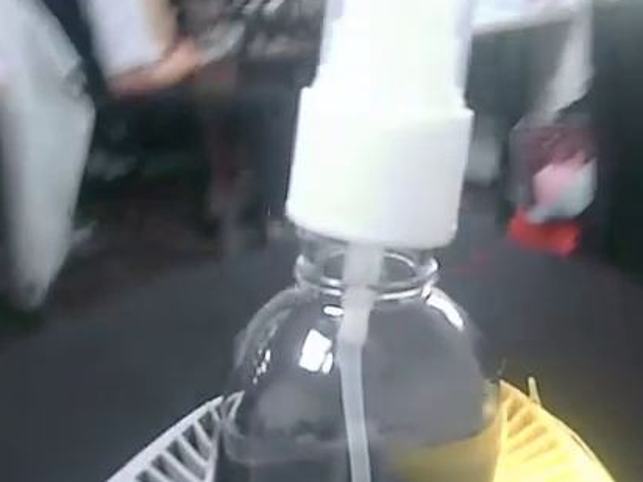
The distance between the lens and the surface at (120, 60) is 52.7 inches.
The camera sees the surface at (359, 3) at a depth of 3.3 inches.
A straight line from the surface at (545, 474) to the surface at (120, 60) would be 53.2 inches long.
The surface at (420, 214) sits 3.4 inches from the camera.
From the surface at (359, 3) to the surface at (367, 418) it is 2.0 inches.
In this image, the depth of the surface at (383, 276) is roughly 3.7 inches.
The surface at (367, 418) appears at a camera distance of 3.7 inches.
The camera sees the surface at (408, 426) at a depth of 3.7 inches.
